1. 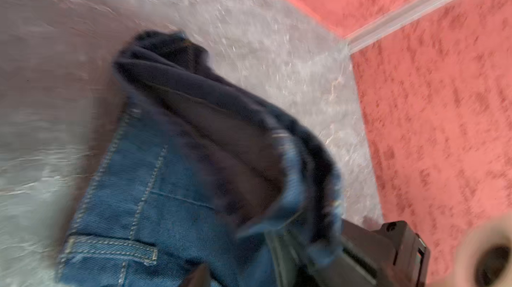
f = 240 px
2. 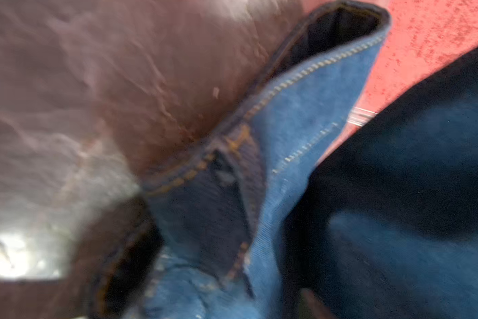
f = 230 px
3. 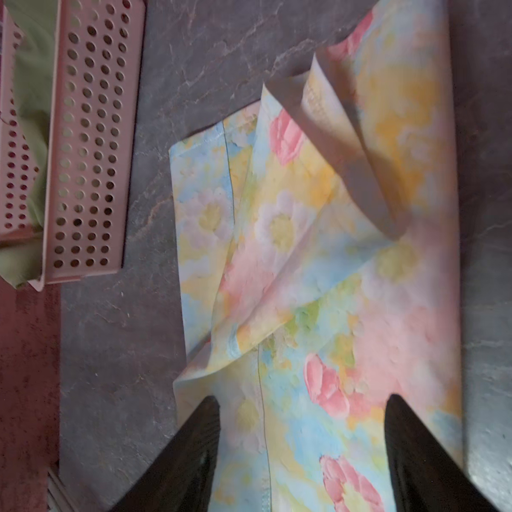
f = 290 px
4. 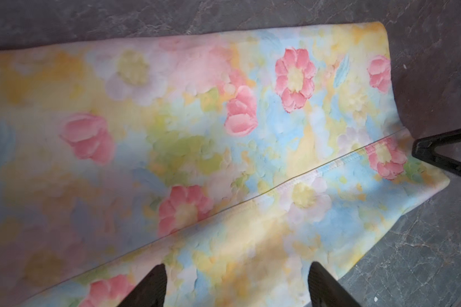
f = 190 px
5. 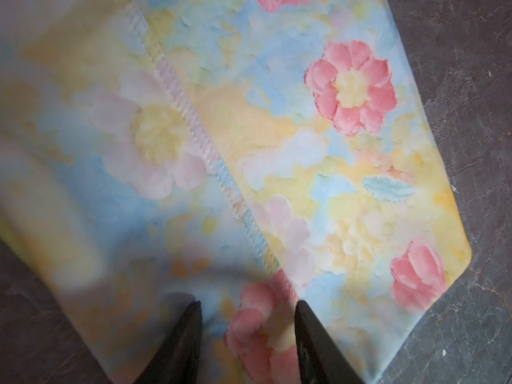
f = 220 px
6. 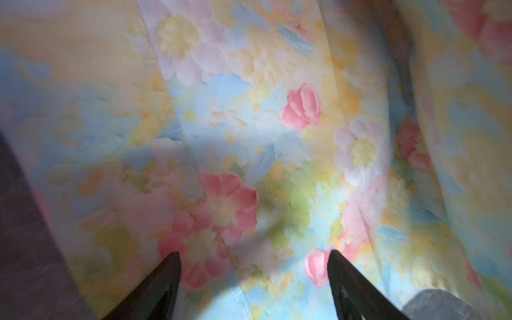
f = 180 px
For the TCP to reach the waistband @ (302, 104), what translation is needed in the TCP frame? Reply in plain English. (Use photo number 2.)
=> The displacement from the fingertips to the waistband @ (302, 104) in the end-effector frame is 1.4 inches to the right, 2.7 inches up and 1.3 inches forward.
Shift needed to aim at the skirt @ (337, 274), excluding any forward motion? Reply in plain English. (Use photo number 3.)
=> The sideways and vertical offset from the gripper's axis to the skirt @ (337, 274) is 0.9 inches to the right and 0.2 inches up.
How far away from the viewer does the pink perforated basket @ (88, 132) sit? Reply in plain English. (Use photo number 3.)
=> Measured from the camera, the pink perforated basket @ (88, 132) is 12.5 inches away.
